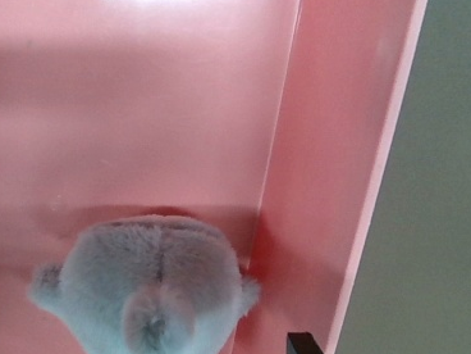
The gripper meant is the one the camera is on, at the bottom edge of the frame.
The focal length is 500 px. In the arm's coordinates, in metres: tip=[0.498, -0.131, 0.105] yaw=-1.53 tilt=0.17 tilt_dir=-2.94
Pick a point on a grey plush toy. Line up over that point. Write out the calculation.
Grey plush toy: at (151, 294)
Going straight down, the gripper lands at: (142, 295)
Error right in the picture ≈ 0.003 m
Error up in the picture ≈ 0.000 m
Picture right, in the arm's axes = (cos(yaw), sin(yaw)) = (cos(-1.53), sin(-1.53)) = (0.041, -0.999)
Picture up, in the arm's axes = (-sin(yaw), cos(yaw)) = (0.999, 0.041)
Move = error right · picture right + error up · picture up = 0.003 · (0.041, -0.999) + 0.000 · (0.999, 0.041) = (0.000, -0.003) m
New position = tip + move = (0.498, -0.131) + (0.000, -0.003) = (0.498, -0.134) m
Distance to move = √(0.000² + (-0.003)²) = 0.003 m
Lined up already (within 0.02 m)? 0.003 < 0.02, so yes
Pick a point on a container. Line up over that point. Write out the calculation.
Container: at (21, 50)
Going straight down, the gripper lands at: (142, 295)
Error right in the picture ≈ -0.058 m
Error up in the picture ≈ 0.088 m
Picture right, in the arm's axes = (cos(yaw), sin(yaw)) = (cos(-1.53), sin(-1.53)) = (0.041, -0.999)
Picture up, in the arm's axes = (-sin(yaw), cos(yaw)) = (0.999, 0.041)
Move = error right · picture right + error up · picture up = -0.058 · (0.041, -0.999) + 0.088 · (0.999, 0.041) = (0.086, 0.062) m
New position = tip + move = (0.498, -0.131) + (0.086, 0.062) = (0.584, -0.069) m
Distance to move = √(0.086² + 0.062²) = 0.106 m
Lined up already (within 0.02 m)? 0.106 ≥ 0.02, so no
